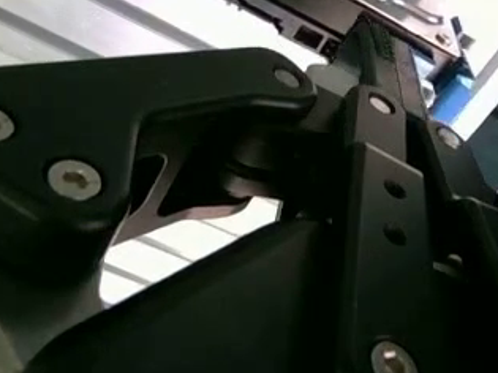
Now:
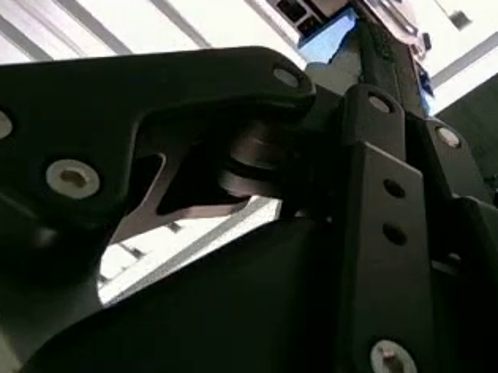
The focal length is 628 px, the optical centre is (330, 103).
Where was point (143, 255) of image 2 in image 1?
hidden
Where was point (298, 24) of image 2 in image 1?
[319, 49]
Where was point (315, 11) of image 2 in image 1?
[331, 33]
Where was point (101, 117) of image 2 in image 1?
on the gripper
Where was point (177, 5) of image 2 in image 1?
hidden
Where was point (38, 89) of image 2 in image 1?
on the gripper
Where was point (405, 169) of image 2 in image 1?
on the gripper
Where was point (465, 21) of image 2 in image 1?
out of view
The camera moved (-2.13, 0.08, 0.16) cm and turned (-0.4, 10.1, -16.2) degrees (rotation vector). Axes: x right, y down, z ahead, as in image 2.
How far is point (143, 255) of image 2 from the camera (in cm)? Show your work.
In image 1: hidden, so can't triangulate
Estimated depth ≈ 44.9 cm
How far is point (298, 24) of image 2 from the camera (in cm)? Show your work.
In image 1: (319, 49)
Lens distortion: small
Without the rotation = (319, 49) rotated by (0.4, -10.1, 16.2) degrees = (225, 27)
Disparity in x = 225 - 298 = -73 px
Pixels from centre = 225 - 330 = -105 px
Depth = (focal length * move right - pixels from centre * move ahead) / disparity = (628 * (-2.13) - (-105) * 0.16) / (-73) = (-1337.64 - (-16.8)) / (-73) = -1320.84 / (-73) = 18.1 cm
